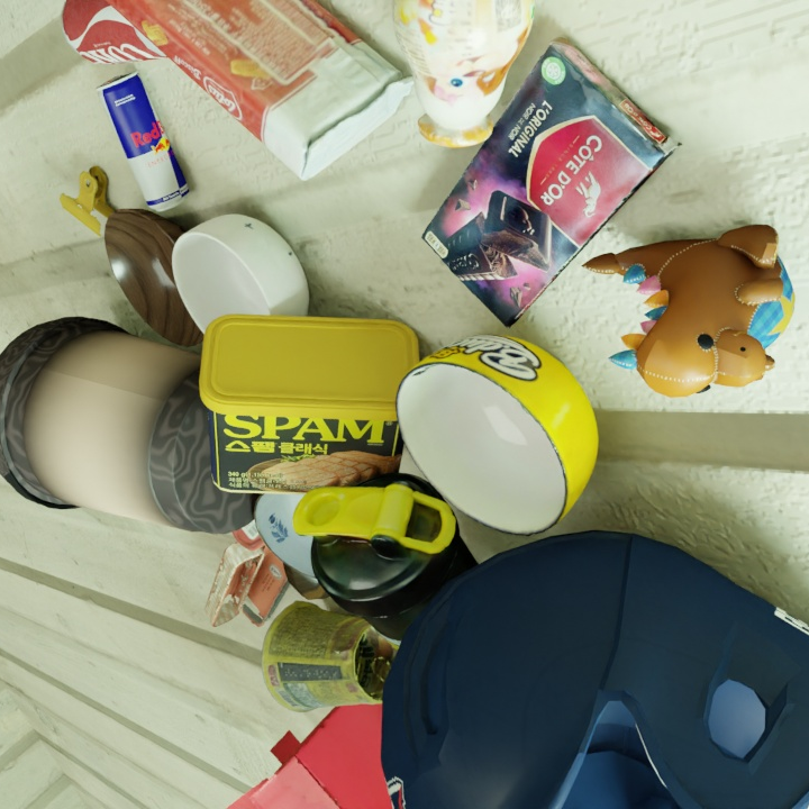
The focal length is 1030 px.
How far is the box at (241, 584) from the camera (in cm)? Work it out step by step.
Endpoints: (259, 546), (259, 626)
Real size ~ 7.9 cm
Size in pixels = 626 - 546 = 80 px
Distance = focal length * real size / size in pixels = 1030 * 7.9 / 80 = 101.7 cm
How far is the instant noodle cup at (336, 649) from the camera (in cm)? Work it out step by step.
Endpoints: (262, 656), (393, 656)
Real size ~ 11.8 cm
Size in pixels = 393 - 262 = 131 px
Distance = focal length * real size / size in pixels = 1030 * 11.8 / 131 = 92.8 cm
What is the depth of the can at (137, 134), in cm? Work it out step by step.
Endpoints: (116, 78), (173, 207)
Real size ~ 10.0 cm
Size in pixels = sqrt((173 - 116)**2 + (207 - 78)**2) = 141 px
Distance = focal length * real size / size in pixels = 1030 * 10.0 / 141 = 73.0 cm
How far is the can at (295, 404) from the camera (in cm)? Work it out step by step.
Endpoints: (200, 363), (418, 362)
Real size ~ 14.4 cm
Size in pixels = sqrt((418 - 200)**2 + (363 - 362)**2) = 218 px
Distance = focal length * real size / size in pixels = 1030 * 14.4 / 218 = 68.0 cm
